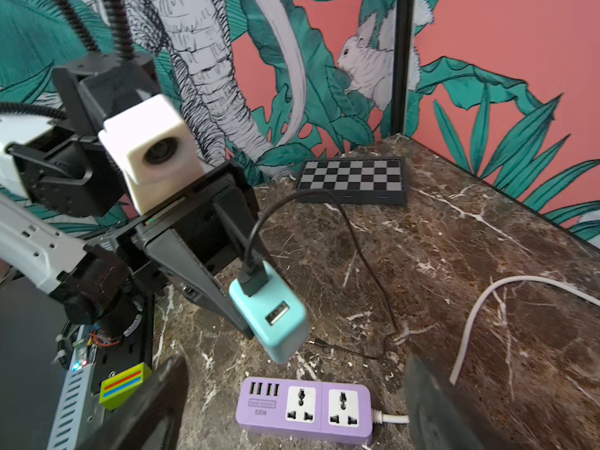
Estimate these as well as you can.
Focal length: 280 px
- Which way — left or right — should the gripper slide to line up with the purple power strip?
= left
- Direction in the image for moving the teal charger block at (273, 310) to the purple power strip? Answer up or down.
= down
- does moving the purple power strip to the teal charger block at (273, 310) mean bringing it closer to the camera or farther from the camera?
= closer
